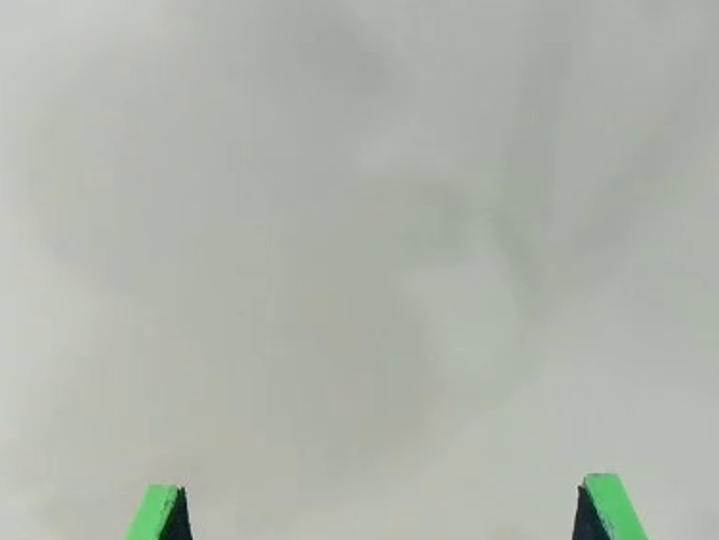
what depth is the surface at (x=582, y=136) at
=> 27.4 centimetres or so.
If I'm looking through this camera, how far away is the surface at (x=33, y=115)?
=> About 29.3 centimetres from the camera.
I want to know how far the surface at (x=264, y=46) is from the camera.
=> Looks like 28.1 centimetres.
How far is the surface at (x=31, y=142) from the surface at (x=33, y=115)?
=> About 1.3 centimetres, straight-line.
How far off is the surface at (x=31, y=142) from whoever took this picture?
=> Around 29.4 centimetres.
